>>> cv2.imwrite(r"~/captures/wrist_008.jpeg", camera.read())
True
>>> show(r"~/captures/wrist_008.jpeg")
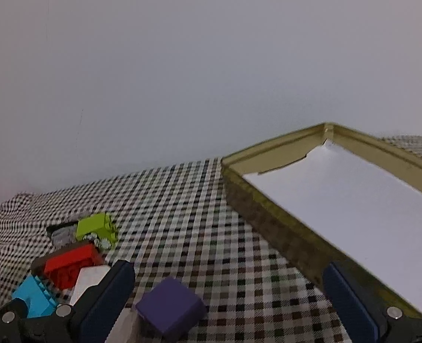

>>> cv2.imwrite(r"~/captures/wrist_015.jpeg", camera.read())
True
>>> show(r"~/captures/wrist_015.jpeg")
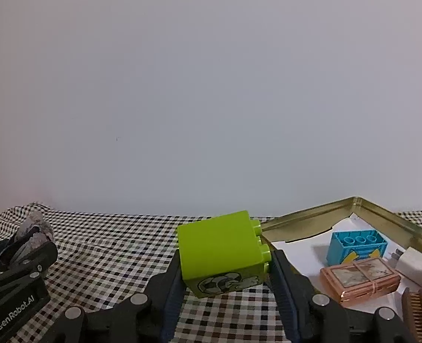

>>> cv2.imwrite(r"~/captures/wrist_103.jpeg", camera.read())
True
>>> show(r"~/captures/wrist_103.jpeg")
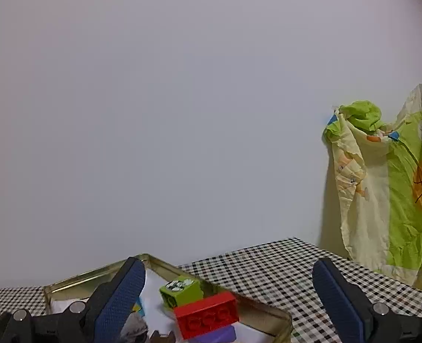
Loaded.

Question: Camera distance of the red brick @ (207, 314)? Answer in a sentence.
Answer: The red brick @ (207, 314) has a depth from the camera of 18.8 cm.

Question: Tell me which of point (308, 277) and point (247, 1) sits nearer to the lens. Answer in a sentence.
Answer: Comparing point (308, 277) with point (247, 1), the nearer to the camera is point (308, 277).

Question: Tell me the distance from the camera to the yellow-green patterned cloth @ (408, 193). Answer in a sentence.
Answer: The yellow-green patterned cloth @ (408, 193) sits 41.7 cm from the camera.

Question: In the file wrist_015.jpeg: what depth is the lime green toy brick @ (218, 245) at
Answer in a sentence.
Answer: The estimated depth of the lime green toy brick @ (218, 245) from the camera is 10.2 cm.

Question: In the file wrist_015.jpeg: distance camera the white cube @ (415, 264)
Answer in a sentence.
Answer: From where the picture was taken, the white cube @ (415, 264) is about 16.6 cm away.

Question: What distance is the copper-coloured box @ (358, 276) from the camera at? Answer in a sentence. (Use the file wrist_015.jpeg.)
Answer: In camera coordinates, the copper-coloured box @ (358, 276) has a depth of 14.7 cm.

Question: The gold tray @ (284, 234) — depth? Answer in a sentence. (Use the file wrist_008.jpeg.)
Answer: From where the picture was taken, the gold tray @ (284, 234) is about 16.5 cm away.

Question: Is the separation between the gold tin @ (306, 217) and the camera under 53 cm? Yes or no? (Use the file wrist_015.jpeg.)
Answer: Yes.

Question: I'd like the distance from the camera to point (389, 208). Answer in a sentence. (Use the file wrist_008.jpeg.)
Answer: The scene depth at point (389, 208) is 18.9 cm.

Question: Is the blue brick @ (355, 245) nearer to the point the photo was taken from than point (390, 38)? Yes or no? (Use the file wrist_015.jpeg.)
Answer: Yes.

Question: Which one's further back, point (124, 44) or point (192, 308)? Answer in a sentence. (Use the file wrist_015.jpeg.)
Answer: Of point (124, 44) and point (192, 308), the more remote from the camera is point (124, 44).

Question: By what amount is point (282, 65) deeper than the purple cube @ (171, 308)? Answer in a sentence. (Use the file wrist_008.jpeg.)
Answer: How much farther point (282, 65) is than the purple cube @ (171, 308) from the camera: 17.9 cm.

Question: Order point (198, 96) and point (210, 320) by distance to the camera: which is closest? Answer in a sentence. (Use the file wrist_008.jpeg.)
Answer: Weighing point (198, 96) against point (210, 320) for camera distance, the nearer is point (210, 320).

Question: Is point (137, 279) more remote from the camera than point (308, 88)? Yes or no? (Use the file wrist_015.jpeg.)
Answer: No.

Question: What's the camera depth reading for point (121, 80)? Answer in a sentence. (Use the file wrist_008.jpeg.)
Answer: Measured from the camera, point (121, 80) is 33.4 cm away.

